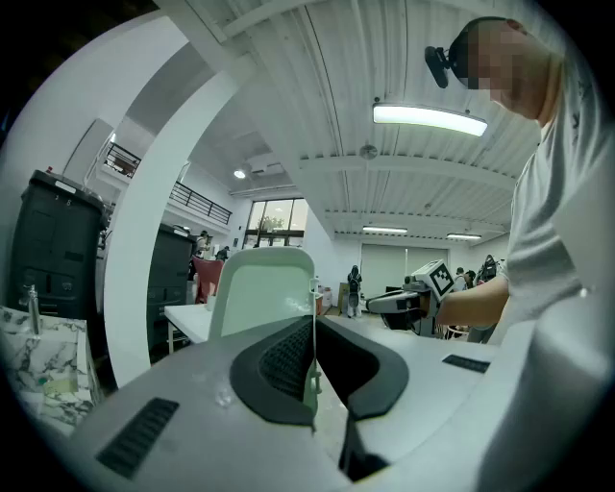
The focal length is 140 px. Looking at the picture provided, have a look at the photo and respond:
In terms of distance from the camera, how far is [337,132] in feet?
4.933

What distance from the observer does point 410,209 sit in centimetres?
287.8

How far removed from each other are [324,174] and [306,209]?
4.311 meters

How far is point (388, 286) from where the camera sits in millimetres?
4253

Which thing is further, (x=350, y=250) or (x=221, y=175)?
(x=221, y=175)

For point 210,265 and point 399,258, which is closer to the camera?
point 210,265

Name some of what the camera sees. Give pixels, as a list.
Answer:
- dish [261,288]

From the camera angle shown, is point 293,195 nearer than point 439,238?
No

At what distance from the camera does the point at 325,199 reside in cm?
321.4

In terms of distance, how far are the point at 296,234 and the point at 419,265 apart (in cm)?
510.3

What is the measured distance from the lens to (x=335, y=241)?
18.254ft

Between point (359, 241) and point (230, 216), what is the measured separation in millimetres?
6865

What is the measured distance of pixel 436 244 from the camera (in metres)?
4.331

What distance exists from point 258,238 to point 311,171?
18.064 ft

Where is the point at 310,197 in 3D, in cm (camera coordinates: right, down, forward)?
(3.6, -95.0, 279.4)

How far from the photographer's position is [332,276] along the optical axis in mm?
5276

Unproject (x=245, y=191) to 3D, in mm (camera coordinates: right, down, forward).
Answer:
(-3320, -2811, 6994)

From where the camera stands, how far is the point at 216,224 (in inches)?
260.56
